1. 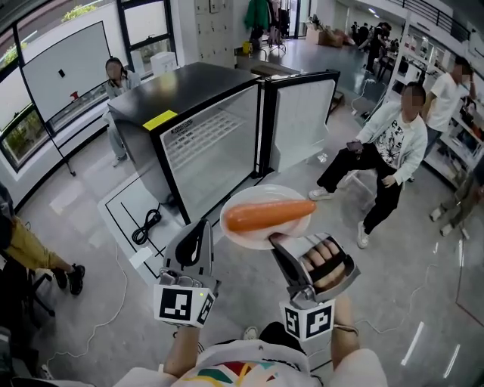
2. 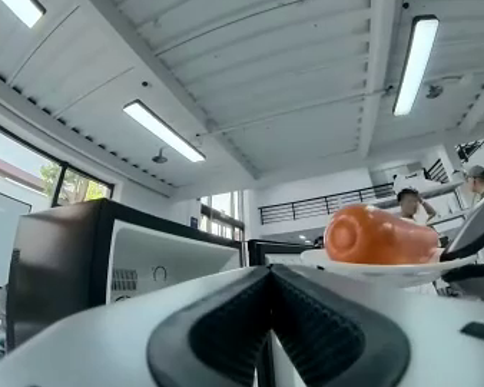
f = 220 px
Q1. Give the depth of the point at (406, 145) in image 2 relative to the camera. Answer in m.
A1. About 2.83m.

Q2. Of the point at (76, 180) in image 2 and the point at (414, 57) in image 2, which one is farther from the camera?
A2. The point at (76, 180) in image 2, I'd say.

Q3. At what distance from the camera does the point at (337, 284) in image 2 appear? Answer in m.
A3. Somewhere near 0.08m.

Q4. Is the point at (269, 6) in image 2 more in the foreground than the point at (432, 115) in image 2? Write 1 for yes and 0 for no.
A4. 1

